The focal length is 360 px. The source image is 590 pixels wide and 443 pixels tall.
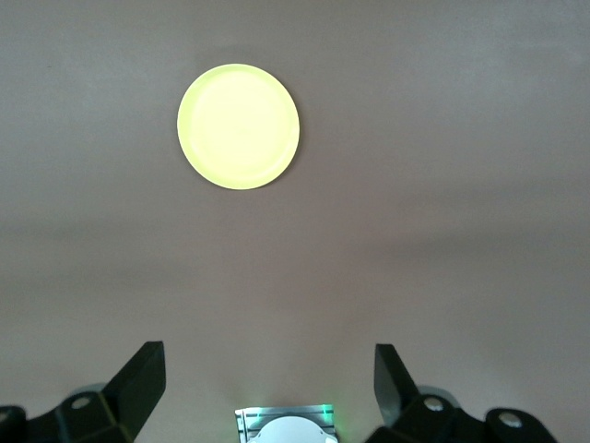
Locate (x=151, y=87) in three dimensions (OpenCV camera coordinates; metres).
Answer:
(-0.223, -0.208, 0.543)

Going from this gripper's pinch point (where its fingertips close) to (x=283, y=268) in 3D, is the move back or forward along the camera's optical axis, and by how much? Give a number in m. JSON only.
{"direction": "forward", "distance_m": 0.461}

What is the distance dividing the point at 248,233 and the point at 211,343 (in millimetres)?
232

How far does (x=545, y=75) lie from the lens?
535 mm

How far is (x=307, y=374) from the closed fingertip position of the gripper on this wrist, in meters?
0.573

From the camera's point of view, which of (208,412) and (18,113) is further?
(208,412)

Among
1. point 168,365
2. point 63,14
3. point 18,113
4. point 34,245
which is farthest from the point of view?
point 168,365

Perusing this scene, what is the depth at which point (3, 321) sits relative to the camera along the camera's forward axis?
0.656 metres

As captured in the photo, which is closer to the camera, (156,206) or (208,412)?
(156,206)

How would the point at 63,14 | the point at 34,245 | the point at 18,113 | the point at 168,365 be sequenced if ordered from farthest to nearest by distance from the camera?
the point at 168,365 > the point at 34,245 > the point at 18,113 > the point at 63,14

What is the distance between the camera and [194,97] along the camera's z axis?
0.540 m

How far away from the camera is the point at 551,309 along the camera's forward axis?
0.646 metres

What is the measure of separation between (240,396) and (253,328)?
0.518 feet

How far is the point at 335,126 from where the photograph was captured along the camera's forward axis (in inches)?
21.99

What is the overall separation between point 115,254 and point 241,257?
0.219 m

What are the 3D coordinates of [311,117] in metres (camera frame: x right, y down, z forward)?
(0.021, -0.164, 0.555)

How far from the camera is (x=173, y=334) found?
663mm

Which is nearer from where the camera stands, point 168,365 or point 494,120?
point 494,120

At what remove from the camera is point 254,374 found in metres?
0.687

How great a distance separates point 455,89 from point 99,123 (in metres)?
0.557

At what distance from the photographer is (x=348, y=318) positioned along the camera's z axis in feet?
2.141

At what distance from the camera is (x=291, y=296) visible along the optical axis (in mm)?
640

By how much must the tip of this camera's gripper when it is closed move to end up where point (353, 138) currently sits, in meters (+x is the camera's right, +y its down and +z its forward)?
(0.099, -0.192, 0.400)

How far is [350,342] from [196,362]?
29.6cm

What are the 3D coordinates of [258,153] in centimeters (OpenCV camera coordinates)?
(-6.2, -11.0, 56.8)

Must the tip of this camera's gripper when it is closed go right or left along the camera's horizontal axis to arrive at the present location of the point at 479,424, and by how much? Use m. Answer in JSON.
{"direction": "right", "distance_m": 0.064}

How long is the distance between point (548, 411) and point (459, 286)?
34.8 cm
